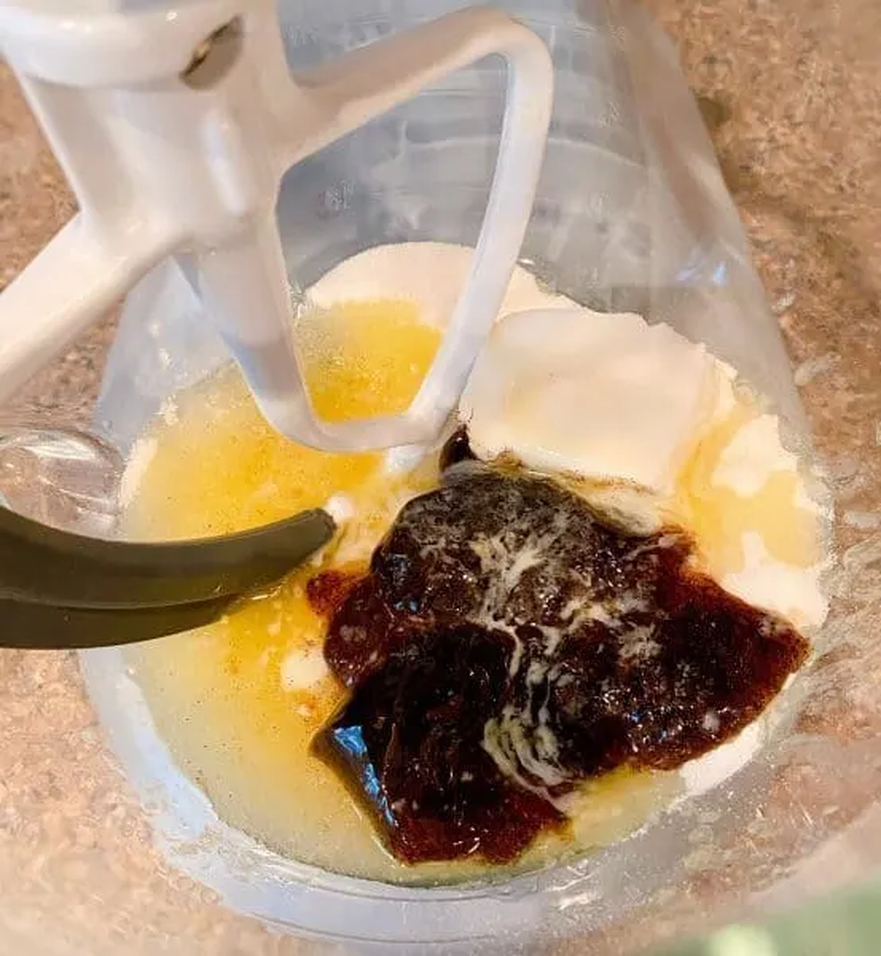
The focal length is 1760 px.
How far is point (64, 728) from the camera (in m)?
0.454
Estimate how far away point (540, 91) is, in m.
0.349
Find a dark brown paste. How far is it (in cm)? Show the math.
Position in the image: (529, 665)
Edge pixels: (319, 736), (778, 617)
Size in pixels = sqrt((778 - 319)^2 + (736 - 617)^2) = 474 px
Real size: about 11.5 cm
Depth = focal length * real size / size in pixels = 1760 * 11.5 / 474 = 42.7 cm
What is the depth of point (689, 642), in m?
0.426
